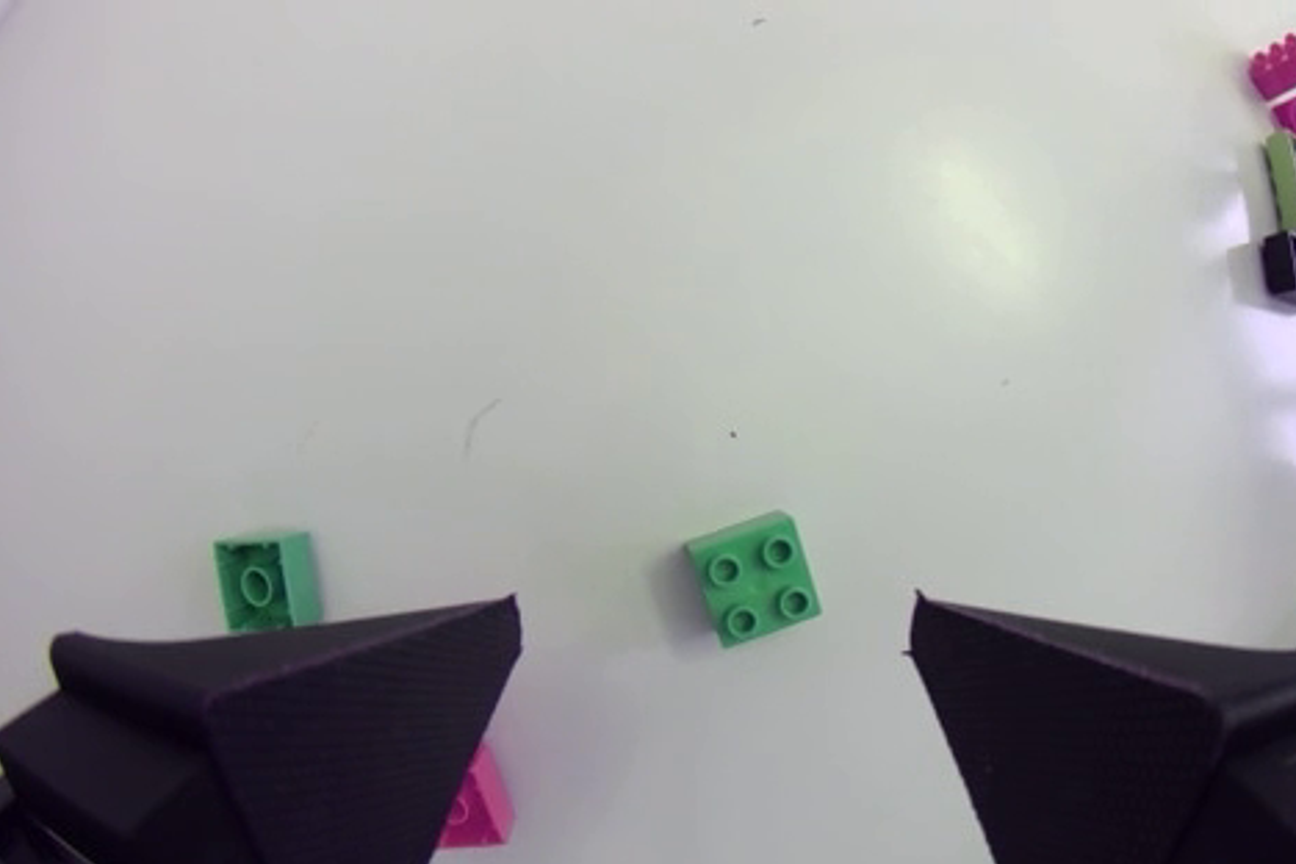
Q: If I'm looking through this camera, how far away is the small green brick at (749, 558)?
A) 32cm
B) 18cm
A: B) 18cm
Q: Quick check: width of the small green brick at (749, 558)?
A) 1cm
B) 3cm
A: B) 3cm
